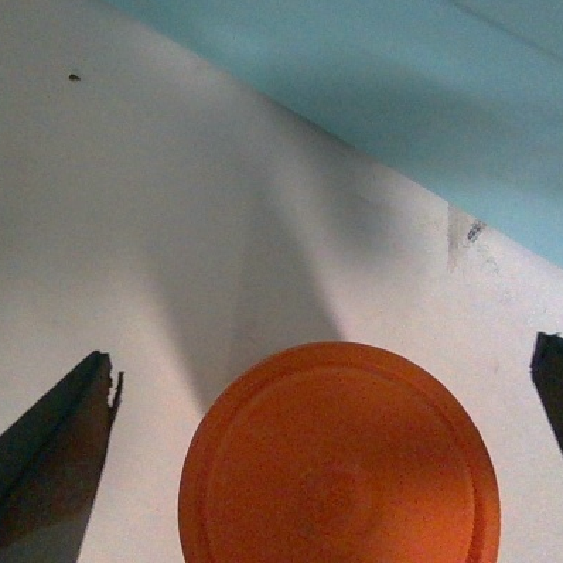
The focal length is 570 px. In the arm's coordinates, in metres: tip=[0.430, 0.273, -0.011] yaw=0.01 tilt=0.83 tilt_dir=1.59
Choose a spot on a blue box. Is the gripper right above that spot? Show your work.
Blue box: at (436, 70)
Where the gripper would land: (297, 356)
Error right in the image ≈ 0.028 m
Error up in the image ≈ 0.057 m
Image right, in the arm's axes = (cos(yaw), sin(yaw)) = (cos(0.01), sin(0.01)) = (1.000, 0.010)
Image up, in the arm's axes = (-sin(yaw), cos(yaw)) = (-0.010, 1.000)
Move = error right × image right + error up × image up = 0.028 × (1.000, 0.010) + 0.057 × (-0.010, 1.000) = (0.027, 0.057) m
Goal = tip + move = (0.430, 0.273) + (0.027, 0.057) = (0.457, 0.330) m
Length of the move = √(0.027² + 0.057²) = 0.063 m
Lined up (within 0.02 m)? 0.063 ≥ 0.02, so no
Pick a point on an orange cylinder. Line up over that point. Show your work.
Orange cylinder: at (338, 457)
Where the gripper would land: (297, 356)
Error right in the image ≈ 0.005 m
Error up in the image ≈ -0.015 m
Image right, in the arm's axes = (cos(yaw), sin(yaw)) = (cos(0.01), sin(0.01)) = (1.000, 0.010)
Image up, in the arm's axes = (-sin(yaw), cos(yaw)) = (-0.010, 1.000)
Move = error right × image right + error up × image up = 0.005 × (1.000, 0.010) + (-0.015) × (-0.010, 1.000) = (0.005, -0.015) m
Goal = tip + move = (0.430, 0.273) + (0.005, -0.015) = (0.435, 0.258) m
Length of the move = √(0.005² + (-0.015)²) = 0.016 m
Lined up to begin with (within 0.02 m)? 0.016 < 0.02, so yes
